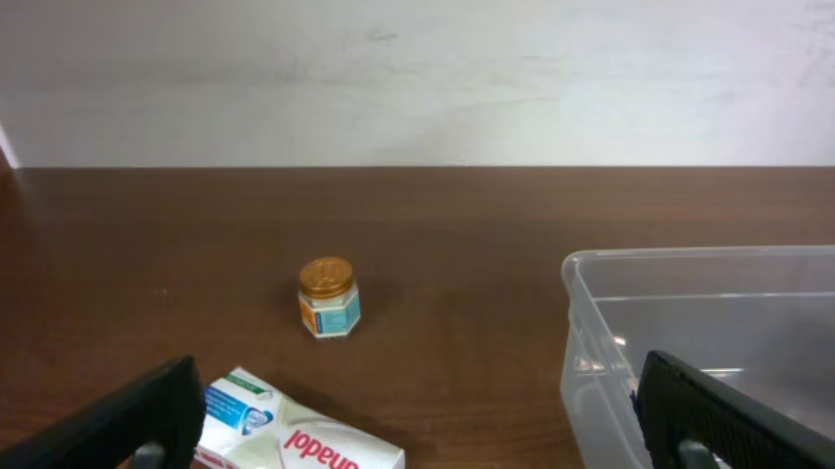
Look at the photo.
end effector lateral offset to the jar: 68 mm left
the white toothpaste box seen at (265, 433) up/down from approach axis (gripper frame): 135 mm down
remaining stroke from the fingertips to the white toothpaste box: 93 mm
finger-to-container seen at (756, 310) gap: 288 mm
forward TCP travel left to the jar: 198 mm
L/R offset from the fingertips to the white toothpaste box: 83 mm left
